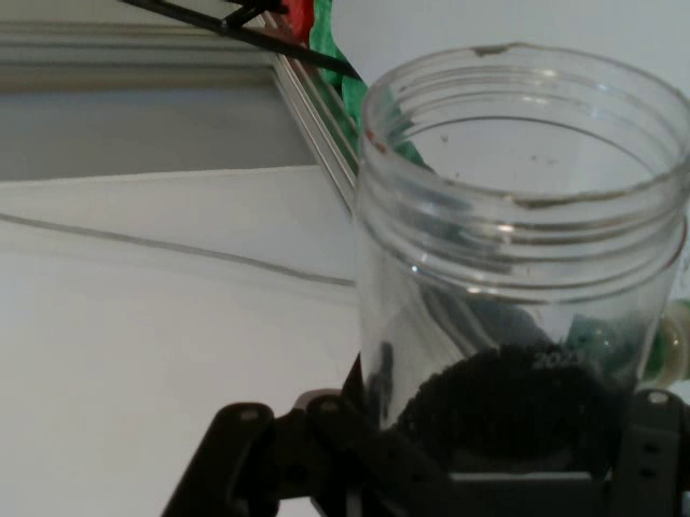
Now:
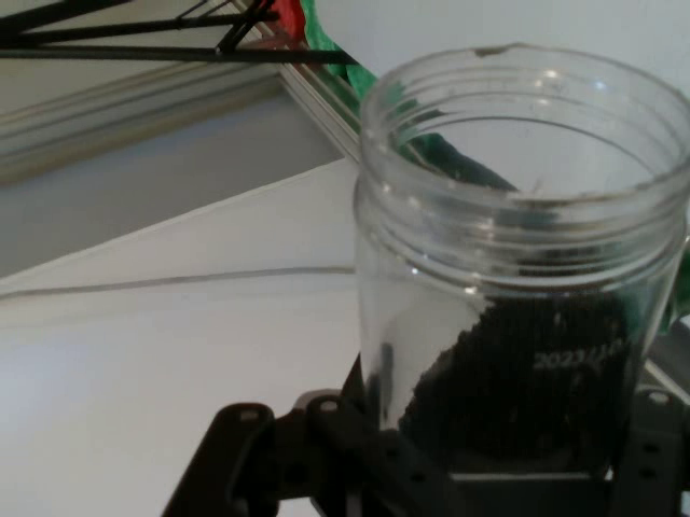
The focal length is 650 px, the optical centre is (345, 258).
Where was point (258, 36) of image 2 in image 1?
[260, 24]
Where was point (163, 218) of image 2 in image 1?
[119, 173]
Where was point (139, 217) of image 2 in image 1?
[95, 165]
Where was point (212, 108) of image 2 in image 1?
[197, 80]
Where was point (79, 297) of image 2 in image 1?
[11, 229]
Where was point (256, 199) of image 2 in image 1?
[219, 180]
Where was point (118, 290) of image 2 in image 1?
[54, 232]
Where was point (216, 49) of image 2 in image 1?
[222, 21]
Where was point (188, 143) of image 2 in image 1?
[163, 107]
